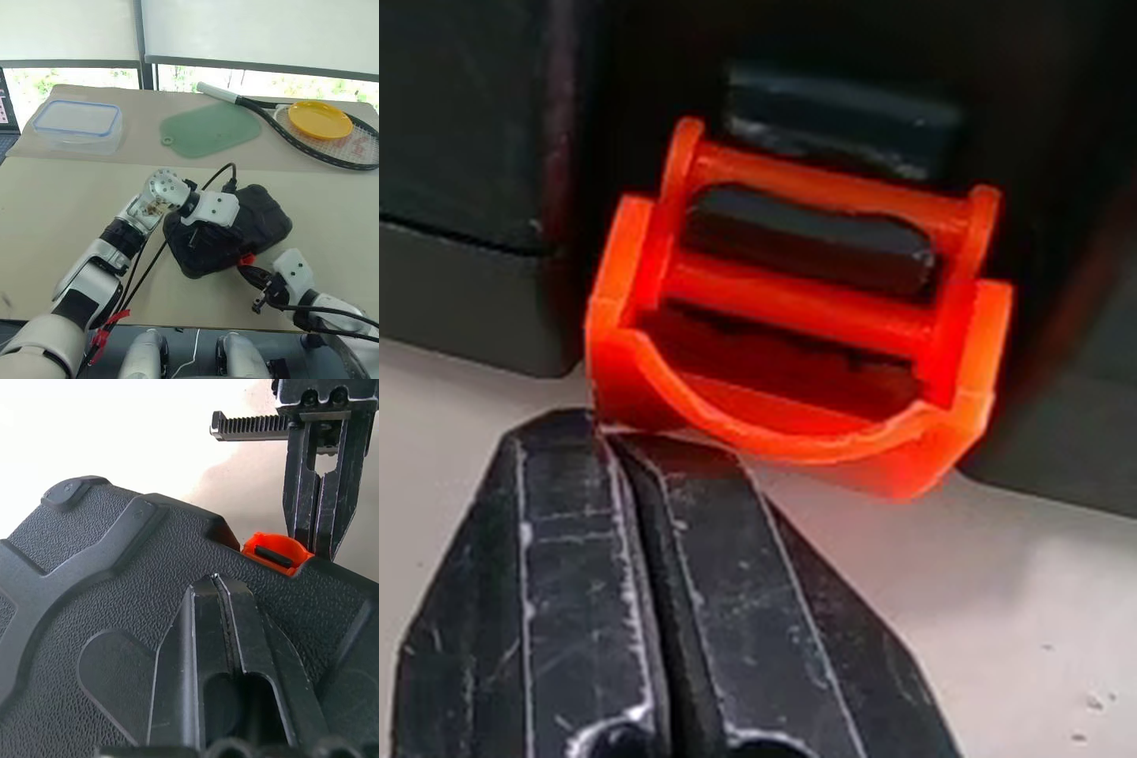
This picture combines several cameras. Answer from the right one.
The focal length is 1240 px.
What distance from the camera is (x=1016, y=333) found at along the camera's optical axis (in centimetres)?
9.8

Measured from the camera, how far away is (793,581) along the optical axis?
75mm

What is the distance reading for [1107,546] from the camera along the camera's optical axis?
4.70 inches

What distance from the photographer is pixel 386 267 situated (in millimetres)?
101

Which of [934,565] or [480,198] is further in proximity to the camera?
[934,565]

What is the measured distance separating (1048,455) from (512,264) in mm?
46

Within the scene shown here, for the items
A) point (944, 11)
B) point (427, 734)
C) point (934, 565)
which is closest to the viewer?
point (427, 734)

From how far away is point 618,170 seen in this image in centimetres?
9.7

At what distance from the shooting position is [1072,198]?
0.293 feet

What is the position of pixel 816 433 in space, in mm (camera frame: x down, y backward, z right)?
(4, -95, 4)

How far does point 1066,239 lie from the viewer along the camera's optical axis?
9.0 centimetres

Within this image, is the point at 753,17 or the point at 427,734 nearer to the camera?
the point at 427,734

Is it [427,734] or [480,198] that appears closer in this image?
[427,734]

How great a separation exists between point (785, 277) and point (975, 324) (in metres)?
0.014

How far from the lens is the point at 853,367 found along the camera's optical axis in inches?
3.81

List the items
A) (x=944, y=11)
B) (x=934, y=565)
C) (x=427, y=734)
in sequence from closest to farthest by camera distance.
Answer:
(x=427, y=734) < (x=944, y=11) < (x=934, y=565)

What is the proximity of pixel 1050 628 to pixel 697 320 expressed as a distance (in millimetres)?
45

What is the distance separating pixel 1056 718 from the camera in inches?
4.39

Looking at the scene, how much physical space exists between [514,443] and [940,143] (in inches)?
1.43

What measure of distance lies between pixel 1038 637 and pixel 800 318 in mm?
41

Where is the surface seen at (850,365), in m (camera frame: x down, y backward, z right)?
(-0.001, -0.097, 0.007)

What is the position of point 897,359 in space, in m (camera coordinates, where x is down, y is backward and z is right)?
(-0.002, -0.095, 0.010)
